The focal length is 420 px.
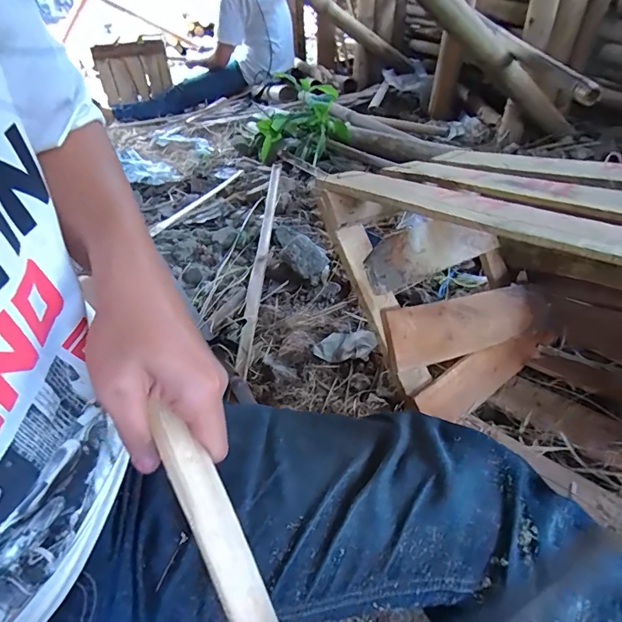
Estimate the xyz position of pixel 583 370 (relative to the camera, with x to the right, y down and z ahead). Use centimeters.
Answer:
(42.6, 9.2, 65.3)

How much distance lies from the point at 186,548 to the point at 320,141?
138.8cm

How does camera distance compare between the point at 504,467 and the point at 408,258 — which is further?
the point at 408,258

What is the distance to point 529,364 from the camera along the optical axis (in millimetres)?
661

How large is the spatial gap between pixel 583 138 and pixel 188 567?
4.893ft

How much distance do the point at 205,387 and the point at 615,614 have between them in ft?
1.08

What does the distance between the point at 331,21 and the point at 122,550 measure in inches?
82.11

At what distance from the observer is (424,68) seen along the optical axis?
187.3 cm

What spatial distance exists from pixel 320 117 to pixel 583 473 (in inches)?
50.98

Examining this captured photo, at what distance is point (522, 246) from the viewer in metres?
0.67

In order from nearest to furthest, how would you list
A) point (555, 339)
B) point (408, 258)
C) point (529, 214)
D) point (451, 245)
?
point (529, 214) → point (408, 258) → point (451, 245) → point (555, 339)

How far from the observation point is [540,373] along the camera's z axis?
2.128 feet

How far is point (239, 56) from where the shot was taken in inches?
91.06

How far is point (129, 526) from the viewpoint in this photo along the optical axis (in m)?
0.31

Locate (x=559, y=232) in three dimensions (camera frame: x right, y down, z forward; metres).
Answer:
(0.220, -0.070, 0.370)

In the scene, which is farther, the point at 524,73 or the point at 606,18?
the point at 606,18

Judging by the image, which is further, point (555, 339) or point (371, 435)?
point (555, 339)

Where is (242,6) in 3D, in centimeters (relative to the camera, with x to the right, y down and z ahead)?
(-35.7, -160.1, 219.3)

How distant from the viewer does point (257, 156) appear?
5.317 ft

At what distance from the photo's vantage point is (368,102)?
179.8 cm

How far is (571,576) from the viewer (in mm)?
299

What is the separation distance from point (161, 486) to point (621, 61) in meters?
1.67

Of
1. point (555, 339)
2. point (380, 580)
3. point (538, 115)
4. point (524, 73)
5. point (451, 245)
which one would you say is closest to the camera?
point (380, 580)
